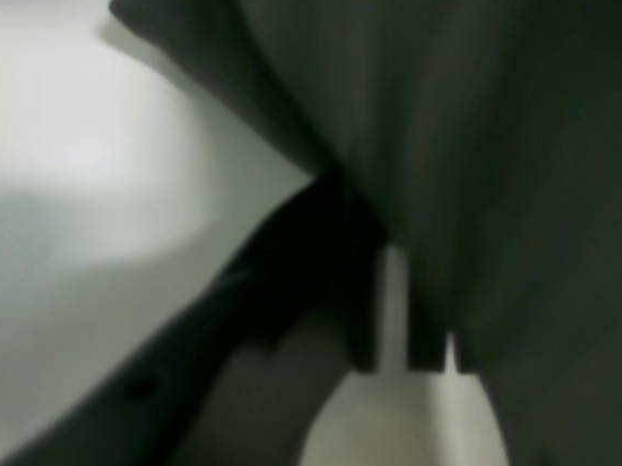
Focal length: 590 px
| depth at the spot at pixel (x=215, y=168) (millimetres) | 122 |
| the spot at pixel (x=231, y=394) ↔ the spot at pixel (x=220, y=71) distance (millimetres) | 72 |
| depth of the spot at pixel (x=141, y=34) (millimetres) | 123 |
